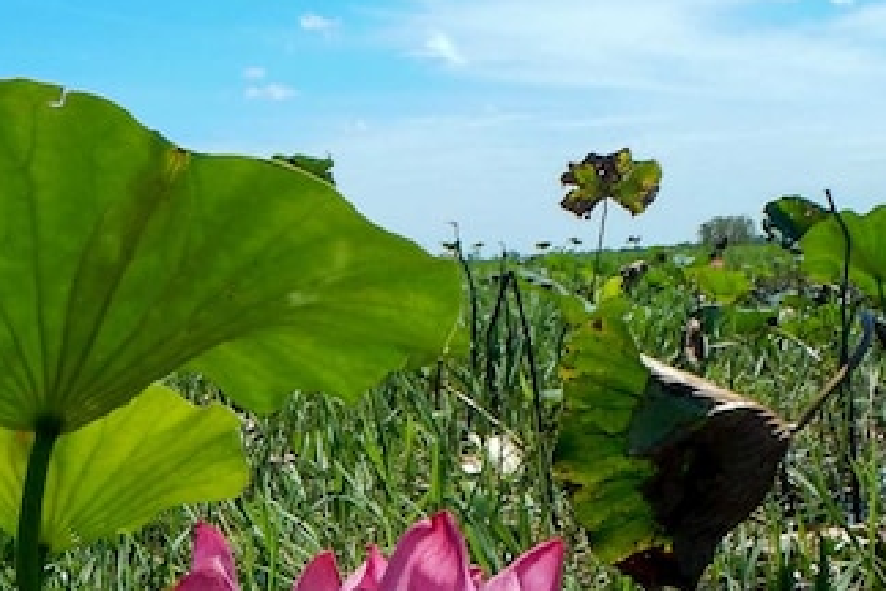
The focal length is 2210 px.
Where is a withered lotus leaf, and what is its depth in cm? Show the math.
Pixel: (657, 455)
Opposite edges: (575, 316), (712, 559)
Apparent span = √((712 - 575)² + (559 - 316)²) = 279 px
True span ≈ 18.3 cm
Distance from the camera = focal length × true span / apparent span = 2210 × 18.3 / 279 = 145.0 cm
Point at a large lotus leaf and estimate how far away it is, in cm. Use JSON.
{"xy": [42, 253], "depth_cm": 93.0}
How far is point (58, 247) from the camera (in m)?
0.93
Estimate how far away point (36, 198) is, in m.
0.92
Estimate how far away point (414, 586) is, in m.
0.84
